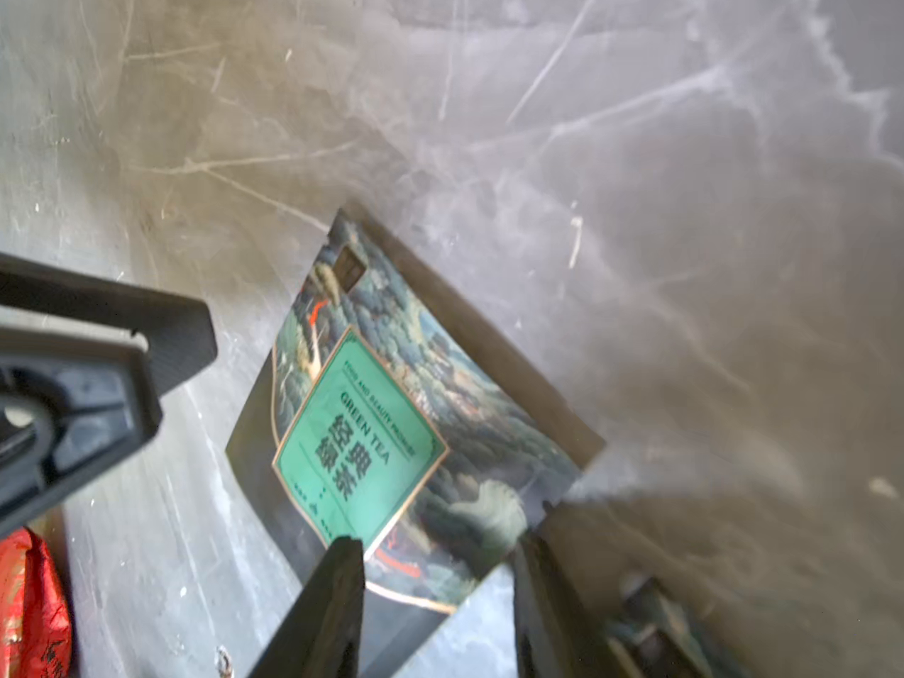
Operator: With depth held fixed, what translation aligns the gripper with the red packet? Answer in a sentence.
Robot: The end effector points straight at the red packet after shifting 18.5 cm to the left and 13.0 cm down.
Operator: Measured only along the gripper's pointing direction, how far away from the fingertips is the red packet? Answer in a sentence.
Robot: Along the gripper's pointing direction, the red packet lies ahead of the fingertips by 7.0 cm.
